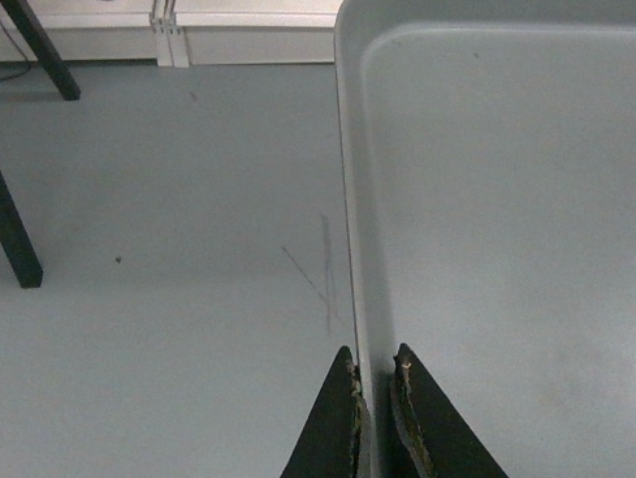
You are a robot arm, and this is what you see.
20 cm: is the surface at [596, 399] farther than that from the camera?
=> no
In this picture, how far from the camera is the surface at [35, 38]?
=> roughly 114 cm
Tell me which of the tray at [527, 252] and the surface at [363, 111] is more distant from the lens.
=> the surface at [363, 111]
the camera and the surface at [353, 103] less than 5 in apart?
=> no
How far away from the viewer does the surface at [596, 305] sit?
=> roughly 11 cm
